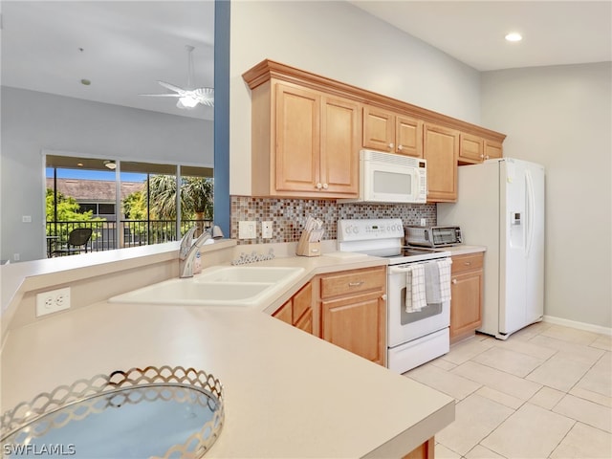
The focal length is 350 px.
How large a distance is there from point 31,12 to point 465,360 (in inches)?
209

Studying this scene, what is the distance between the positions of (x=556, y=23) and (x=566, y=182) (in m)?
1.61

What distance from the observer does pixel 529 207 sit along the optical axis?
3533 mm

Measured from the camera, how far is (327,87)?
2.48 m

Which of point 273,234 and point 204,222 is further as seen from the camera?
point 204,222

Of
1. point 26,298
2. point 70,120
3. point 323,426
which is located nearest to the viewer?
point 323,426

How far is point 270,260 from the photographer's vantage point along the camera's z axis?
2.46 m

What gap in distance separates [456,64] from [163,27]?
3.34m

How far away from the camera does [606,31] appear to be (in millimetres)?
3014

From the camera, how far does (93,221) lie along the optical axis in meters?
6.47

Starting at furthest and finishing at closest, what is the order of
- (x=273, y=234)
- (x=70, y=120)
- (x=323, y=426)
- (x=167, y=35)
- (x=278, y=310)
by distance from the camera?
(x=70, y=120) → (x=167, y=35) → (x=273, y=234) → (x=278, y=310) → (x=323, y=426)

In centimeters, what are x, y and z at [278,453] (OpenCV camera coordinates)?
(-4, 31, 49)

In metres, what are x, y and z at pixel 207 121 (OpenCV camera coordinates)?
(-2.17, -2.39, 7.70)

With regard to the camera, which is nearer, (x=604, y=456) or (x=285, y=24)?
(x=604, y=456)

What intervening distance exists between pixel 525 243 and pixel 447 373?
171 centimetres

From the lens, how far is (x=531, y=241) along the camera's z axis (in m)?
3.55

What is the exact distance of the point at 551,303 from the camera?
12.6 ft

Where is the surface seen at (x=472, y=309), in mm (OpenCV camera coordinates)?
(1599, 765, 3324)

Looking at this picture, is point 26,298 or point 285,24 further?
point 285,24

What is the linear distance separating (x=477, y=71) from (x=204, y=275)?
431 centimetres

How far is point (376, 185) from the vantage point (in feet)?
9.05

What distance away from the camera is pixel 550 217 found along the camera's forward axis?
3844 mm

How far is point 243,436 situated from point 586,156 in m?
4.46
